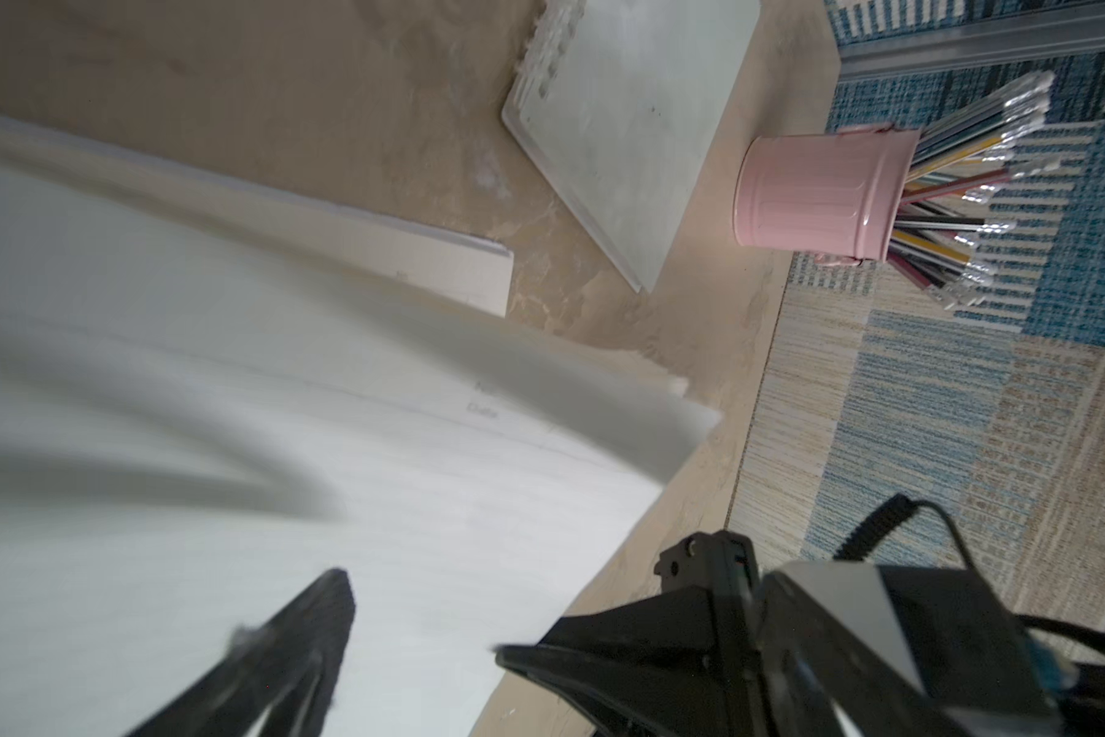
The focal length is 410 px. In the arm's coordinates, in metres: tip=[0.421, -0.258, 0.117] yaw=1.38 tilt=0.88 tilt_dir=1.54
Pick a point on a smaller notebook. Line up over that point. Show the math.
Smaller notebook: at (629, 70)
Going straight down, the gripper lands at: (367, 448)
Gap right in the picture ≈ 0.144 m
Gap up in the picture ≈ 0.135 m
Picture right, in the arm's axes = (cos(yaw), sin(yaw)) = (cos(1.38), sin(1.38)) = (0.190, 0.982)
Picture up, in the arm's axes = (-sin(yaw), cos(yaw)) = (-0.982, 0.190)
Move = gap right * picture right + gap up * picture up = 0.144 * (0.190, 0.982) + 0.135 * (-0.982, 0.190) = (-0.105, 0.167) m
Target = tip + move = (0.421, -0.258) + (-0.105, 0.167) = (0.316, -0.091) m
Length of the move = sqrt((-0.105)^2 + 0.167^2) = 0.197 m
Lined up already (within 0.02 m)? 0.197 >= 0.02, so no
